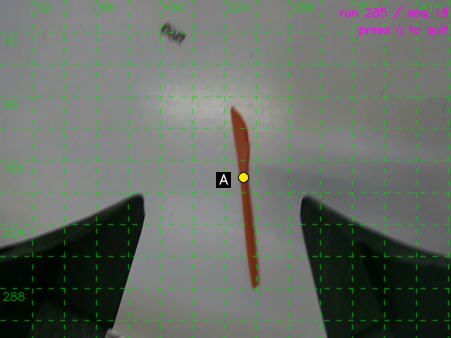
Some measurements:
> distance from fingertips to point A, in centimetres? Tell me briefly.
Around 13.0 cm, I'd say.
